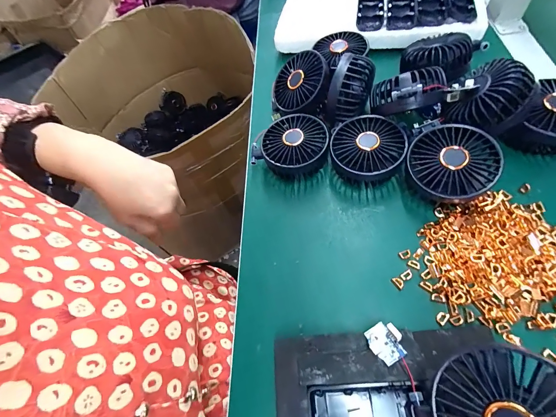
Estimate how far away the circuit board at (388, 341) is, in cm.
22.7
